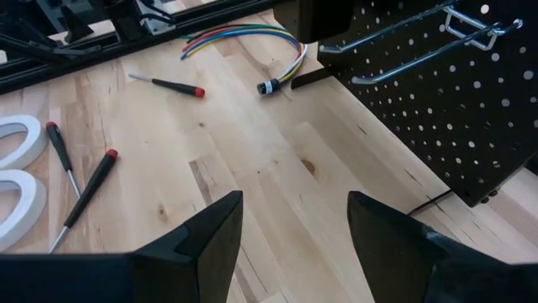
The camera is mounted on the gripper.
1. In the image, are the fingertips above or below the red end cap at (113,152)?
below
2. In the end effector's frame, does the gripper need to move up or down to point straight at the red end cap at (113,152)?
down
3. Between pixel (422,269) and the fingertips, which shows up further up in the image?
the fingertips
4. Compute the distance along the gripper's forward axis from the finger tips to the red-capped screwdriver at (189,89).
35.5 centimetres
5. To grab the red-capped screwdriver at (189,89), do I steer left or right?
left
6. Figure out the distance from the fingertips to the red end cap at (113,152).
34.8 centimetres
